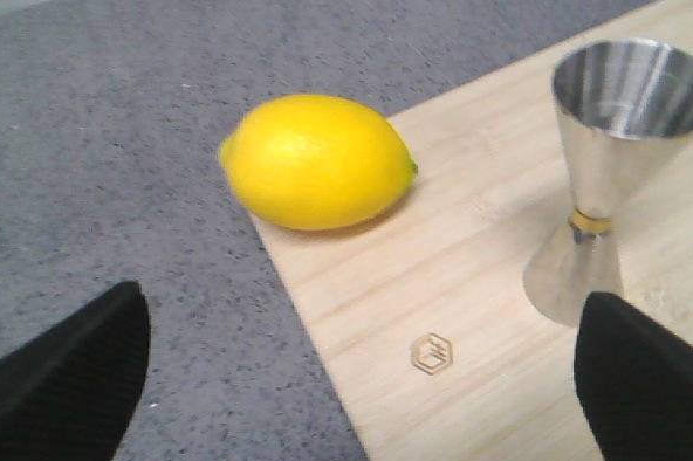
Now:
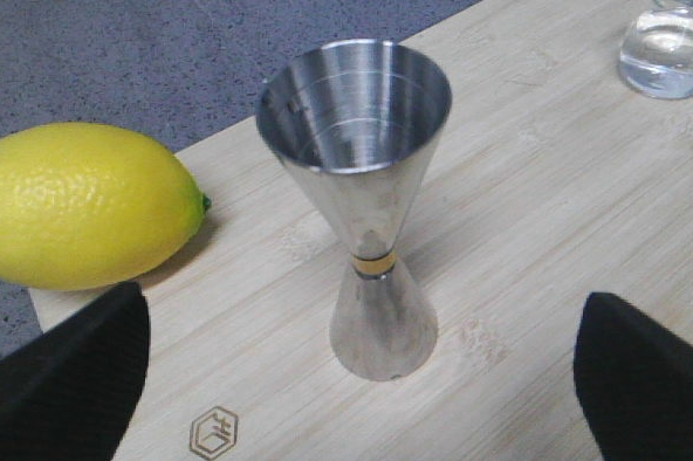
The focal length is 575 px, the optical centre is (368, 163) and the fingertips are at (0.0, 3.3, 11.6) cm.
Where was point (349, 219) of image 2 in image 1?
[600, 180]
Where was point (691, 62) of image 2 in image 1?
out of view
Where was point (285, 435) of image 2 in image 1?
[494, 361]
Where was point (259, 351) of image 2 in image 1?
[462, 292]
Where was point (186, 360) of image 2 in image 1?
[400, 294]
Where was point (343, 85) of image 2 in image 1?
[619, 74]
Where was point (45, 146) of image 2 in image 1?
[307, 111]
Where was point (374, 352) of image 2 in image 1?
[576, 301]
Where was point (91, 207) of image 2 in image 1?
[345, 162]
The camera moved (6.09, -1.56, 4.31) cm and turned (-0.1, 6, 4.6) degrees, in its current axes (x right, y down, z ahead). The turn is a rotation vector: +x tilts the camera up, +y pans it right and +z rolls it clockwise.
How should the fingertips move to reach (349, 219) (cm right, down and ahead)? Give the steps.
Match in image 1: (600, 180)
Lens distortion: small
Without the rotation = (600, 180) rotated by (0.1, -6, -4.6) degrees = (533, 163)
Parallax in x = 533 - 349 = 184 px
Pixels from centre = 533 - 368 = 165 px
Depth = (focal length * move right - pixels from centre * move ahead) / parallax = (575 * 6.09 - 165 * 4.31) / 184 = (3501.75 - 711.15) / 184 = 2790.6 / 184 = 15.2 cm
Right of the camera = (x - centre x) * depth / focal length = (349 - 368) * 15.2 / 575 = -0.5 cm
Down from the camera = (y - centre y) * depth / focal length = (219 - 163) * 15.2 / 575 = 1.5 cm
Offset = (right, down, depth) - fingertips = (-0.5, 1.5, 15.2) - (0.0, 3.3, 11.6) = (-0.5, -1.8, 3.6) cm
Between the fingers? no
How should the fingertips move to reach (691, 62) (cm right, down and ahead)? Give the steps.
Match in image 1: out of view, so can't triangulate
Estimated depth: about 27.7 cm
Right of the camera: about 15.3 cm
Down from the camera: about -4.8 cm
Offset = (right, down, depth) - fingertips = (15.3, -4.8, 27.7) - (0.0, 3.3, 11.6) = (15.3, -8.1, 16.1) cm
Between the fingers? no
